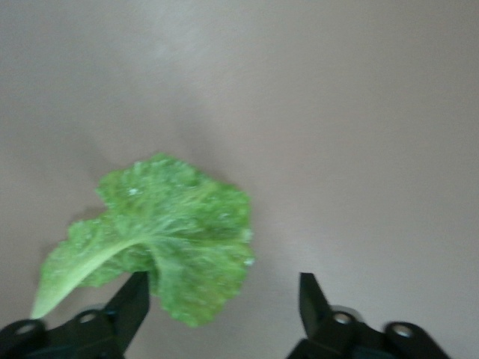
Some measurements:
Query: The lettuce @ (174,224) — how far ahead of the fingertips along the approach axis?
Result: Roughly 5.8 centimeters ahead of the tips.
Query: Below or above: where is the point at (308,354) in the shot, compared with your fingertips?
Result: In the shot, the point at (308,354) is below the fingertips.
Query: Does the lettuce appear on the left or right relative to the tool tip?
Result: The lettuce? left.
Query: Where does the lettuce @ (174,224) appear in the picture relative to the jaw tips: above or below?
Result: In the picture, the lettuce @ (174,224) is above the jaw tips.
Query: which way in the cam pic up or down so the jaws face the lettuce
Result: Nudge it up.
